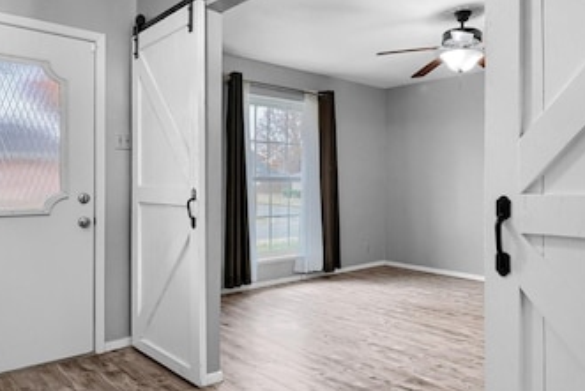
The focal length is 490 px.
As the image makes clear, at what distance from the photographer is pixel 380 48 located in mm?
4795

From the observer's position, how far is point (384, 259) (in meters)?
6.80

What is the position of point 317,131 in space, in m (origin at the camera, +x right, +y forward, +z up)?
(0.32, 5.89, 0.78)

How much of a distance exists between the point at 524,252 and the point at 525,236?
43mm

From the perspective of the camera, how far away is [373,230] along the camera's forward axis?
666cm

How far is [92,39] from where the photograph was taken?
129 inches

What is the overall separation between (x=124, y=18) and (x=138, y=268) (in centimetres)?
171

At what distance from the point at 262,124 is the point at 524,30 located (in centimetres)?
449

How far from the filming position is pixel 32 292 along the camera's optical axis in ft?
10.2

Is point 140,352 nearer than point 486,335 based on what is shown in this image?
No

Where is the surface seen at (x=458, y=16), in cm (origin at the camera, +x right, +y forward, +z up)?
(133, 374, 142)

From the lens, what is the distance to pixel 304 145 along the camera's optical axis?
5827 mm

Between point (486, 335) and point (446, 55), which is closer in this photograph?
point (486, 335)

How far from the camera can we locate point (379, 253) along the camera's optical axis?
673 cm

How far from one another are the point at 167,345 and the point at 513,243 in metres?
2.39

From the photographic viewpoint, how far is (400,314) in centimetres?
425

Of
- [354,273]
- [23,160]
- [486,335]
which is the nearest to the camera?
[486,335]

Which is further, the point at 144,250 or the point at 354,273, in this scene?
the point at 354,273

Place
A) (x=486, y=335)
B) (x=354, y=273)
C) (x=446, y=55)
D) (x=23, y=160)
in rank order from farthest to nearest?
1. (x=354, y=273)
2. (x=446, y=55)
3. (x=23, y=160)
4. (x=486, y=335)

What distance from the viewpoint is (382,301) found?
15.4 feet

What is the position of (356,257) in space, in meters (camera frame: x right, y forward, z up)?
(0.87, 6.45, -0.82)

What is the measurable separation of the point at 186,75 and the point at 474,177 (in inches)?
159

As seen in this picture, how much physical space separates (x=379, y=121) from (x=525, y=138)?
5.57m
